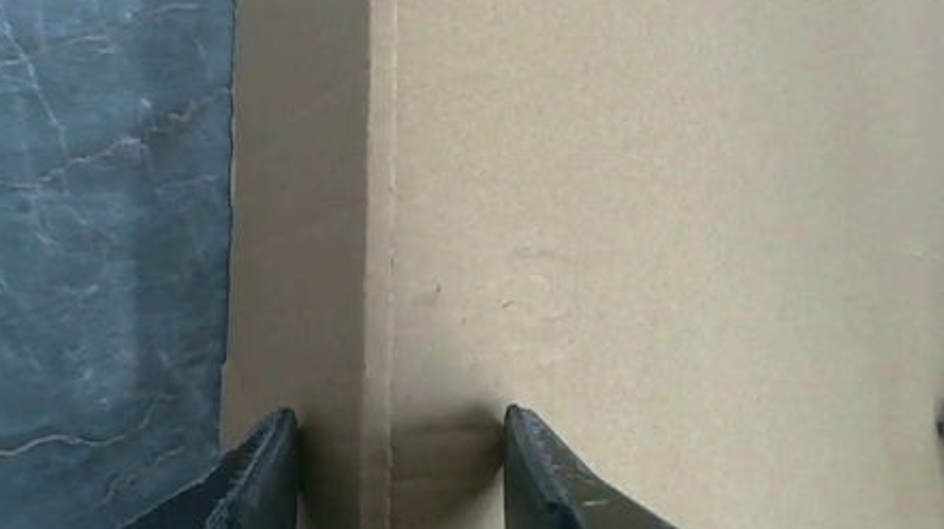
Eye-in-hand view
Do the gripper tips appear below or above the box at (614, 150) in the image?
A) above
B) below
B)

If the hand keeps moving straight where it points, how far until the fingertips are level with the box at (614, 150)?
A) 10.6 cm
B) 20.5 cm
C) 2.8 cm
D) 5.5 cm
D)

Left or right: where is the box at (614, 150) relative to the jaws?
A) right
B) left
A)

